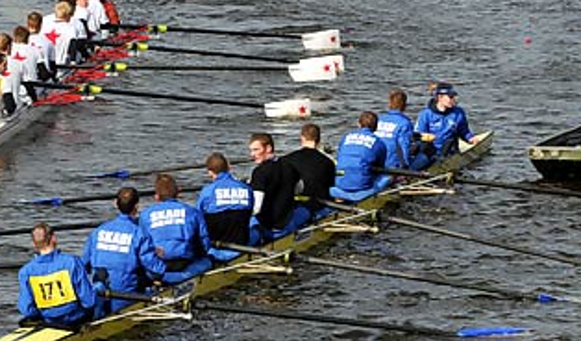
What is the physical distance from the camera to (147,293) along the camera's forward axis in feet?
79.1

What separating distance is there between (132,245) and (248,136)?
1162 centimetres

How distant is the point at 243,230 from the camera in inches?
1011

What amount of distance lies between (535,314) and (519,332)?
135cm

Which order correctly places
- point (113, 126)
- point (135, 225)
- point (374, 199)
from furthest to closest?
point (113, 126)
point (374, 199)
point (135, 225)

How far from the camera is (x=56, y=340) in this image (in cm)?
2261

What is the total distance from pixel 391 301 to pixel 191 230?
10.7 feet

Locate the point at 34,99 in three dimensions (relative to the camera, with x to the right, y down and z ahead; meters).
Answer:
(-4.93, -1.37, 34.99)

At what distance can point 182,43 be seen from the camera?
4424cm

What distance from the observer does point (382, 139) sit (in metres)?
29.6

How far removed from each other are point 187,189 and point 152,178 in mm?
2819

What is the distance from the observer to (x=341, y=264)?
2567 centimetres

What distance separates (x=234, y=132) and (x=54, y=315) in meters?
13.2

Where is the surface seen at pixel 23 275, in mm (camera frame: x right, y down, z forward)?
(-3281, 1283, 22316)

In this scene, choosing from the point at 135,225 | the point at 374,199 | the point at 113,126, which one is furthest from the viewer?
the point at 113,126

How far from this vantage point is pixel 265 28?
45641 mm

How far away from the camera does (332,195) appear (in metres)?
28.7

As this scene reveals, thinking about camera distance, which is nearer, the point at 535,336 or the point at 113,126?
the point at 535,336

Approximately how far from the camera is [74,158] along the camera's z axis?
33.7 meters

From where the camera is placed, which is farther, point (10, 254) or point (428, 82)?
point (428, 82)

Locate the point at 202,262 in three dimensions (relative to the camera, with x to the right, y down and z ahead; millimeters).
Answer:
(-1210, 1261, 25067)

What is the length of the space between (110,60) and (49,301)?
58.2 feet

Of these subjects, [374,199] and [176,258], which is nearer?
[176,258]
